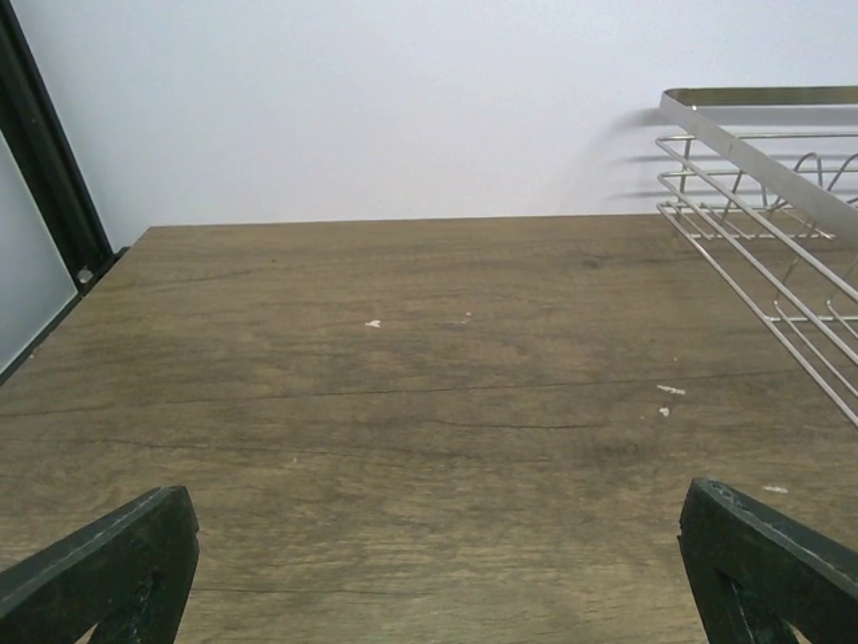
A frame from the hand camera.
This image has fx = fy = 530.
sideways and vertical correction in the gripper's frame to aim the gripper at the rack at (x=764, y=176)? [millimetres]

The gripper should go 168 millimetres right and 29 millimetres up.

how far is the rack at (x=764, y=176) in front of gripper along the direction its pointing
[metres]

About 0.202 metres.

